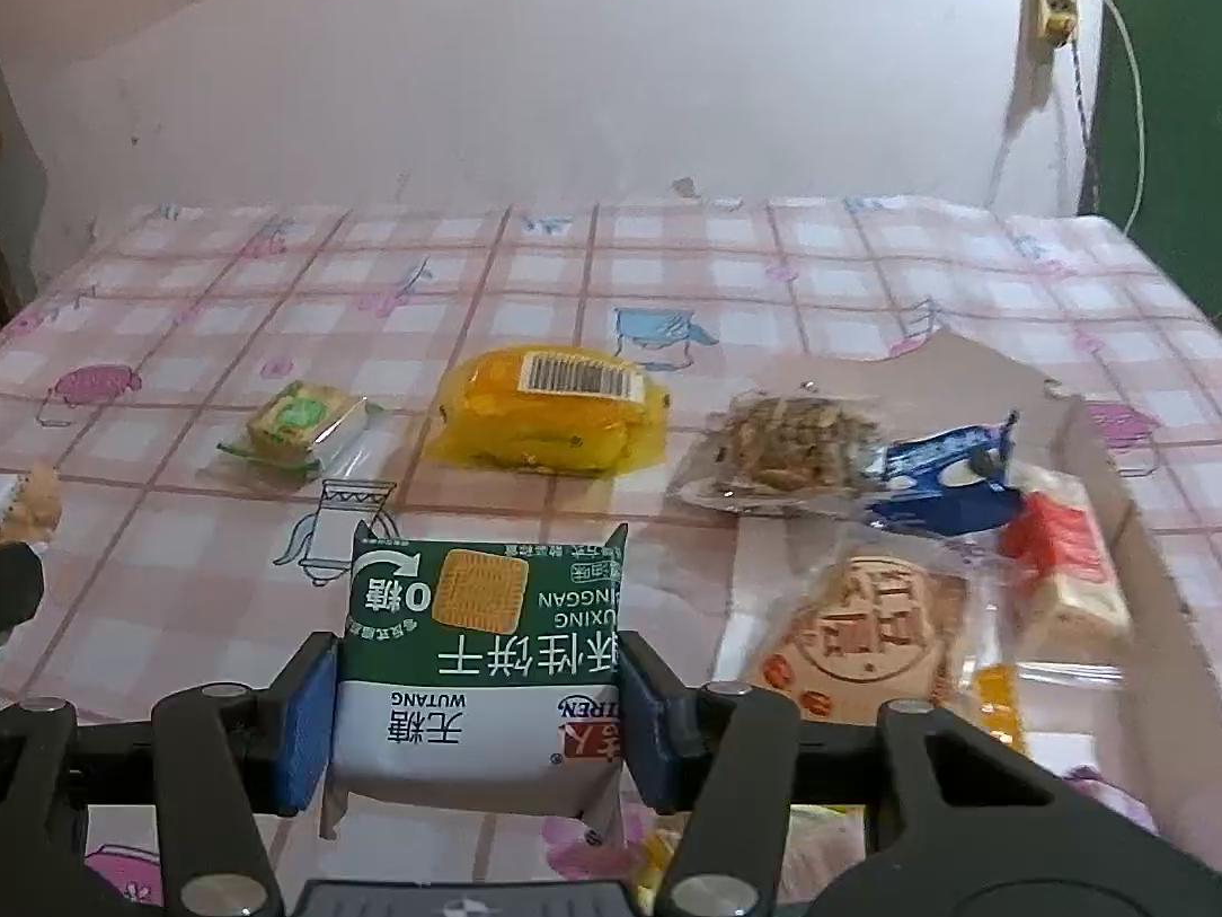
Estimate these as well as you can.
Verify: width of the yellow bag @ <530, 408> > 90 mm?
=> nope
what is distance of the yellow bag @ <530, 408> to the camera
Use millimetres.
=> 322 mm
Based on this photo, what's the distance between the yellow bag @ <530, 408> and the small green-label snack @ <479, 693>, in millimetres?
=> 214 mm
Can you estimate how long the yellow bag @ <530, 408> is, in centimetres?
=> 9 cm
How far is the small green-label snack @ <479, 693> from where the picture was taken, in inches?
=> 4 in
